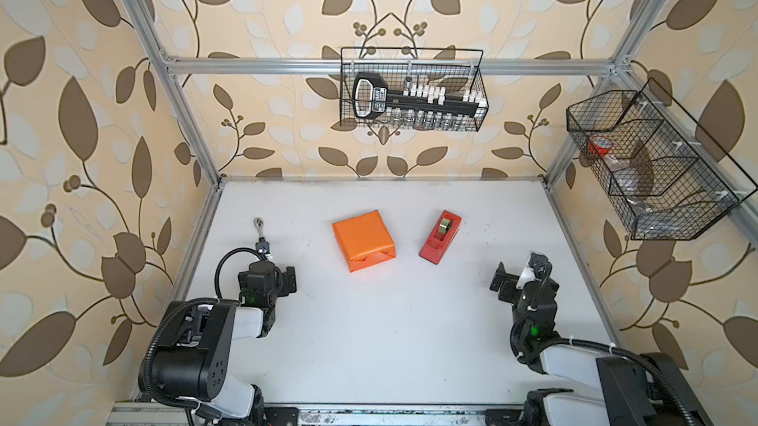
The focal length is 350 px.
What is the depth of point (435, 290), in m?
0.984
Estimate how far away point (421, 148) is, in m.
1.159
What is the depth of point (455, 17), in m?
0.853
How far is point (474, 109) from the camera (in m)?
0.859
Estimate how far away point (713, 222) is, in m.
0.650
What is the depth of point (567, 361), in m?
0.588
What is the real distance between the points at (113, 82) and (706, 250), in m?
1.303
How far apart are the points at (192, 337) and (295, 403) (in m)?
0.383
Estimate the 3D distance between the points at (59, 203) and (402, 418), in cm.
79.8
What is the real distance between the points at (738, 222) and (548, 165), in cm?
63.0
